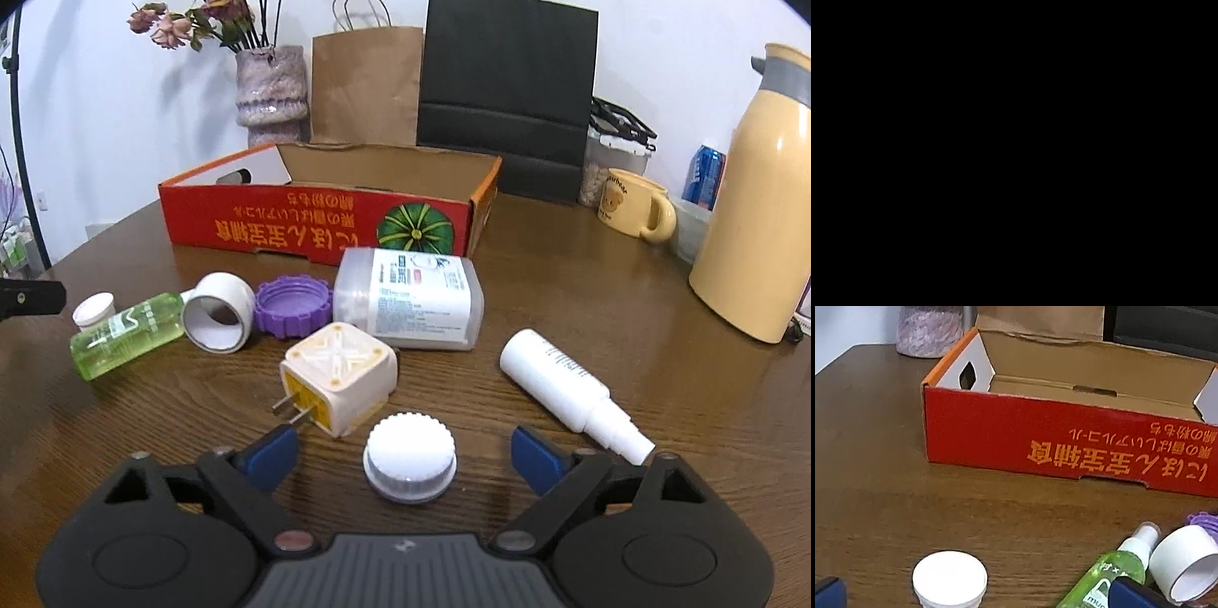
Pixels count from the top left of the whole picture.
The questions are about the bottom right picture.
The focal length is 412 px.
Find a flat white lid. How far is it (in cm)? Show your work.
Location: (949, 587)
Edge pixels: (912, 582), (987, 588)
Span in the image = sqrt((987 - 912)^2 + (588 - 582)^2) = 75 px
True span ≈ 4.1 cm
Depth = focal length * true span / span in the image = 412 * 4.1 / 75 = 22.5 cm
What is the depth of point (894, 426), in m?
0.41
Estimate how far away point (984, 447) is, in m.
0.34
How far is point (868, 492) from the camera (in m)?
0.32
